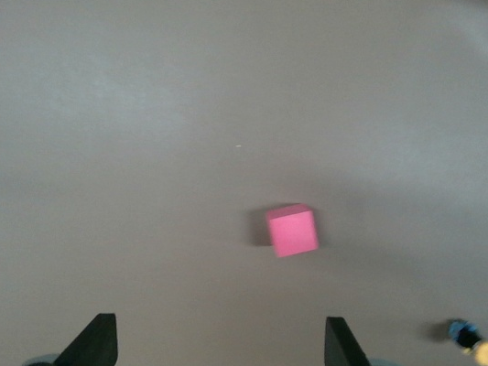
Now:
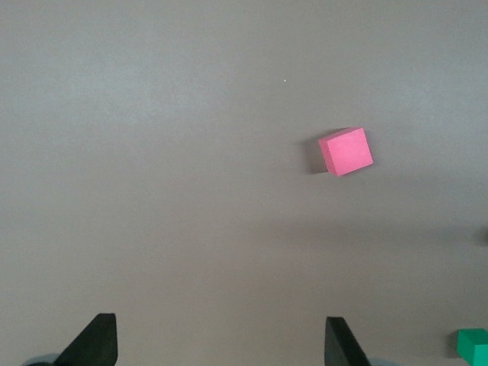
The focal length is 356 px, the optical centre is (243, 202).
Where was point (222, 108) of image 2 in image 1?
[166, 166]
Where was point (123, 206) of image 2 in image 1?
[45, 254]
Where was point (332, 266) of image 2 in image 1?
[266, 345]
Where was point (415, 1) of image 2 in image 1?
[379, 86]
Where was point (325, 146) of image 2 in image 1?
[271, 223]
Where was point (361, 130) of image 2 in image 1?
[308, 213]
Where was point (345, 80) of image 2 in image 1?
[300, 155]
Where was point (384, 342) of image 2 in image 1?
out of view
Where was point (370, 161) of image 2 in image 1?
[315, 246]
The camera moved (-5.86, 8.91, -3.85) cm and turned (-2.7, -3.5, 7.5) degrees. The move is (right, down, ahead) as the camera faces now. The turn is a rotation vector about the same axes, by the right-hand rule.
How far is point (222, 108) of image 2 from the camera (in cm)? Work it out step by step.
In image 1: (166, 166)
Lens distortion: small
With the camera's turn undone = (166, 166) rotated by (2.7, 3.5, -7.5) degrees = (183, 158)
Parallax in y = 158 − 108 = 50 px
Pixels from centre = 158 − 202 = -44 px
Depth = (focal length × move down − pixels from centre × move ahead) / parallax = (356 × 8.91 − (-44) × (-3.85)) / 50 = (3171.96 − 169.4) / 50 = 3002.56 / 50 = 60.1 cm
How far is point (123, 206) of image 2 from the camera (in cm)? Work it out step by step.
In image 1: (45, 254)
Lens distortion: small
With the camera's turn undone = (45, 254) rotated by (2.7, 3.5, -7.5) degrees = (81, 259)
Parallax in y = 259 − 206 = 53 px
Pixels from centre = 259 − 202 = 57 px
Depth = (focal length × move down − pixels from centre × move ahead) / parallax = (356 × 8.91 − 57 × (-3.85)) / 53 = (3171.96 − (-219.45)) / 53 = 3391.41 / 53 = 64.0 cm
